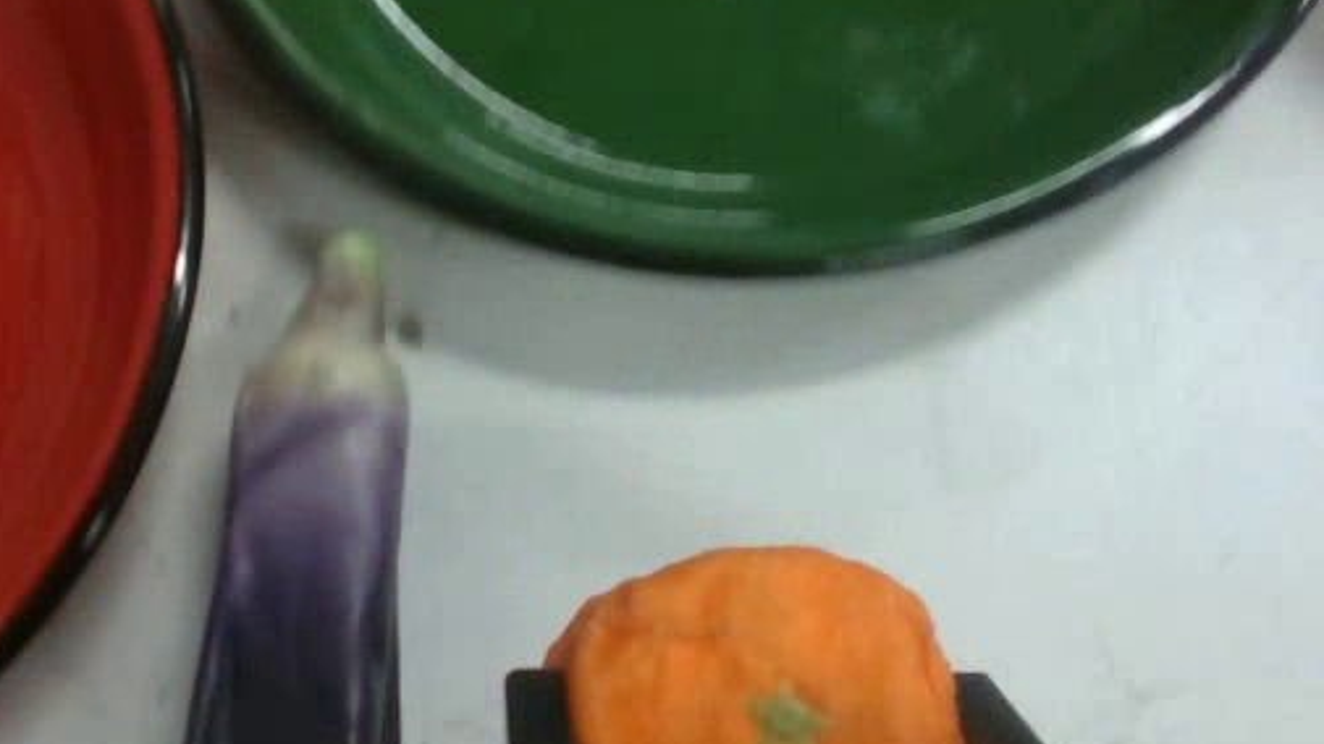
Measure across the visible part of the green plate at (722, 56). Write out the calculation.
Physical size ≈ 16.7 cm
Opposite edges: (266, 56), (1270, 56)
Apparent size = 1270 − 266 = 1004 px
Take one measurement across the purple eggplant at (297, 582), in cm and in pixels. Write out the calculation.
Physical size ≈ 2.8 cm
Opposite edges: (218, 575), (393, 592)
Apparent size = √((393 − 218)² + (592 − 575)²) = 176 px
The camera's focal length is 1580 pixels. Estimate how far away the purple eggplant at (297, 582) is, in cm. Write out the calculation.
Distance = focal length × physical size ÷ apparent size = 1580 × 2.8 ÷ 176 = 25.1 cm
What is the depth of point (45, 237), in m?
0.295
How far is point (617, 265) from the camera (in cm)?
26.7
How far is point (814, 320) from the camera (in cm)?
28.8
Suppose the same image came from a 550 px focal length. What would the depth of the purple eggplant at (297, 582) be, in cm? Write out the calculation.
Distance = focal length × physical size ÷ apparent size = 550 × 2.8 ÷ 176 = 8.8 cm
